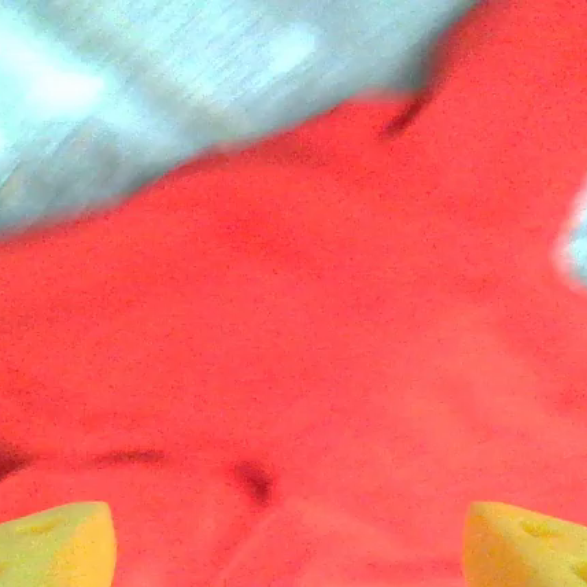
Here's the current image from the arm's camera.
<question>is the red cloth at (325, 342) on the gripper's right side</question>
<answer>Yep</answer>
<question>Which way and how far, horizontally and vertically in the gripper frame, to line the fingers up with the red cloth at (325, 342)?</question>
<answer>1.6 centimeters right, 2.8 centimeters down</answer>
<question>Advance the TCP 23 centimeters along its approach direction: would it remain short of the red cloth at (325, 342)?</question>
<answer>Nope</answer>
